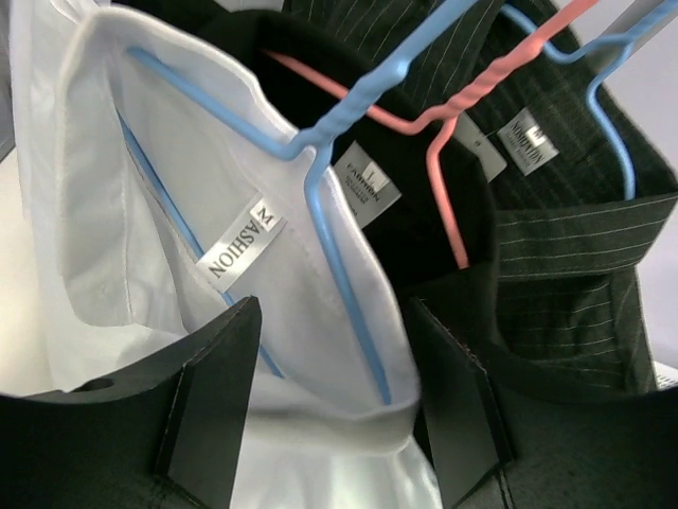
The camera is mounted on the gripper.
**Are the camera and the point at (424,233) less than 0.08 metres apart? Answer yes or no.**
no

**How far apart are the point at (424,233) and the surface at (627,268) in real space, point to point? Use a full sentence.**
As the crow flies, the point at (424,233) to the surface at (627,268) is 0.127 metres.

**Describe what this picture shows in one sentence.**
White, black and dark striped garments hang on blue and pink-red hangers, with two dark gripper fingers in the foreground.

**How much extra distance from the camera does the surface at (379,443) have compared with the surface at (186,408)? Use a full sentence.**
From the viewpoint, the surface at (379,443) is farther than the surface at (186,408) by approximately 0.067 metres.

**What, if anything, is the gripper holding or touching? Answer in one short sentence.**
The gripper's fingers are on either side of the white garment's edge, but it isn't clear whether they are gripping it.

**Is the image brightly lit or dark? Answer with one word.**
Bright

